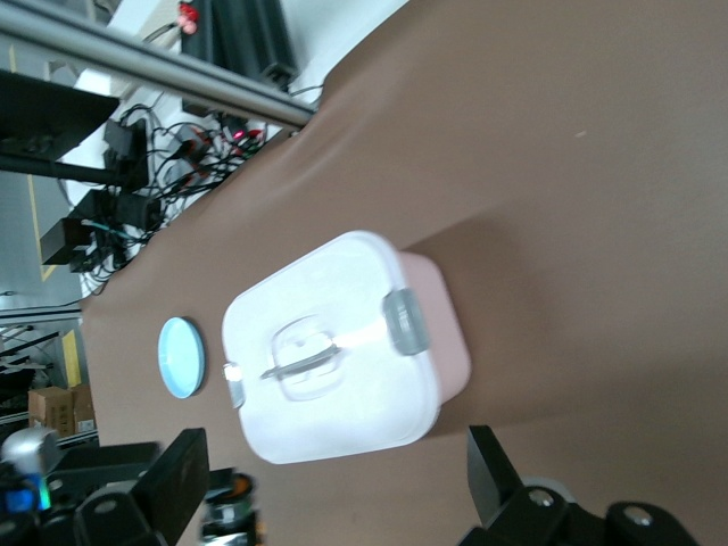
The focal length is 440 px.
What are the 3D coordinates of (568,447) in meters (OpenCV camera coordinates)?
(0.227, 0.195, 0.492)

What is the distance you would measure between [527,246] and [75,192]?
135.9cm

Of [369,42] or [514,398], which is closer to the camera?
[514,398]

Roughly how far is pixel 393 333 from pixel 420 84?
0.361 meters

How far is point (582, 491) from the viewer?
1.580 ft

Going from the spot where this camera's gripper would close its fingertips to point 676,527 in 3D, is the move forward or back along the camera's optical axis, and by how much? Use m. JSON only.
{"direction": "back", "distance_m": 0.071}

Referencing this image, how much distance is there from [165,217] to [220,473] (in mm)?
857

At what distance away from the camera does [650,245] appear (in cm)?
44.0

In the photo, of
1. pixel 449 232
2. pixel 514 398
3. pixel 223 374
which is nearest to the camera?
pixel 514 398

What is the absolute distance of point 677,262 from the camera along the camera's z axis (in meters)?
0.426

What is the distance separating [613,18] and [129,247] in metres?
1.163

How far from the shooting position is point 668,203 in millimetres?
430

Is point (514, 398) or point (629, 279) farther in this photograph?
point (514, 398)

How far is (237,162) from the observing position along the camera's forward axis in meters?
0.868

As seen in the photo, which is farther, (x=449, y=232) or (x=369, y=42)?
(x=369, y=42)

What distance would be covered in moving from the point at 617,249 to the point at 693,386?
0.149 m

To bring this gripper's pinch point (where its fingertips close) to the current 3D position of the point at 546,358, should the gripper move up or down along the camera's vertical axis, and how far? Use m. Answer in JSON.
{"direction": "down", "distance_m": 0.037}

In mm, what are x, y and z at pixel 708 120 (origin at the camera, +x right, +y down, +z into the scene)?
(321, -146, 410)

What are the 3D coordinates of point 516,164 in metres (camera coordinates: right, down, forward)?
(0.179, -0.132, 0.523)

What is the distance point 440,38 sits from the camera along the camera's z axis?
58.3cm

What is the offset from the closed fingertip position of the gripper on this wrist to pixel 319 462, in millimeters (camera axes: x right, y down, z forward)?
(-69, 255, 572)

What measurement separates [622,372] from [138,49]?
24.34 inches

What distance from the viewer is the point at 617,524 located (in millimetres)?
93

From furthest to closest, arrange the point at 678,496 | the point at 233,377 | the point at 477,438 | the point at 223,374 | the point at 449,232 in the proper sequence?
the point at 223,374
the point at 233,377
the point at 449,232
the point at 678,496
the point at 477,438

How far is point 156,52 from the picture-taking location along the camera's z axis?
0.487 metres

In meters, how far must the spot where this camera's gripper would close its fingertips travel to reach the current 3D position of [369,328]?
0.309

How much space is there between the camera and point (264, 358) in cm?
58.3
